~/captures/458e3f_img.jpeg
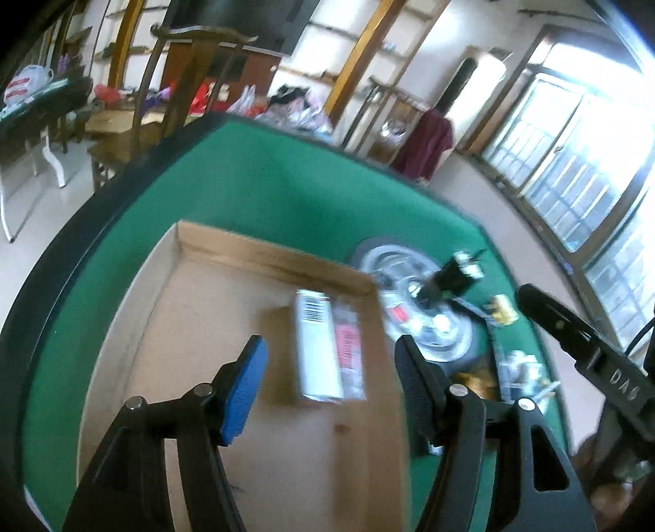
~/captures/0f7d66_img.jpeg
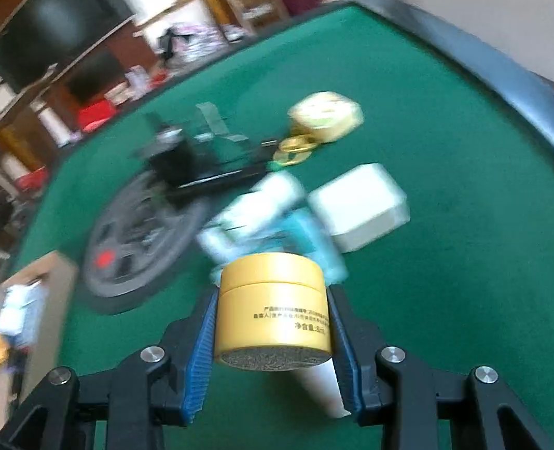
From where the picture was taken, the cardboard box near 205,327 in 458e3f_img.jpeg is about 7 inches away.
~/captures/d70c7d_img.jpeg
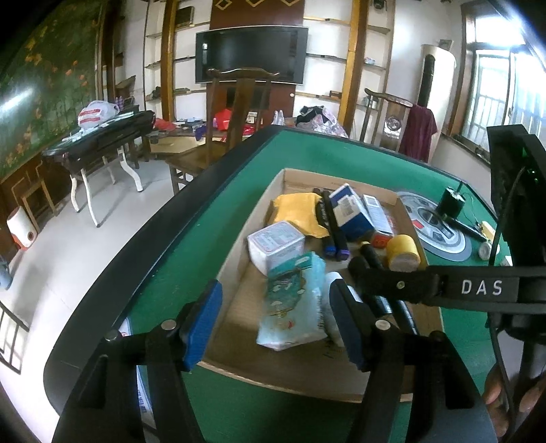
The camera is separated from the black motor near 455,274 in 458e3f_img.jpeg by 13 inches.
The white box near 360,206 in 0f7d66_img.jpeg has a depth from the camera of 8 inches.
